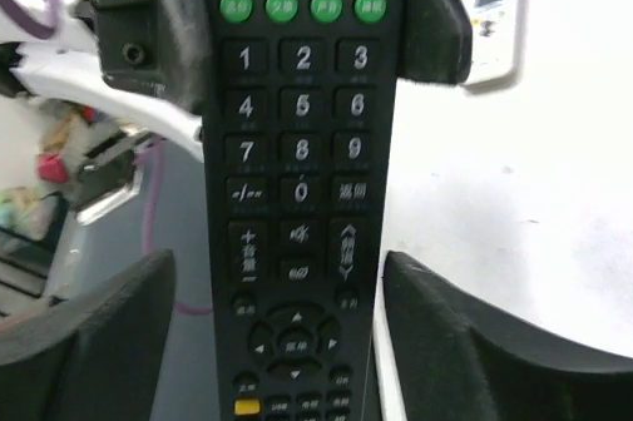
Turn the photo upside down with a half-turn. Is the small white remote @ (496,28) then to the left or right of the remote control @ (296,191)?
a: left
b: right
a
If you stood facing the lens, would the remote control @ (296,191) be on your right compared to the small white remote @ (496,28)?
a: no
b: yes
b
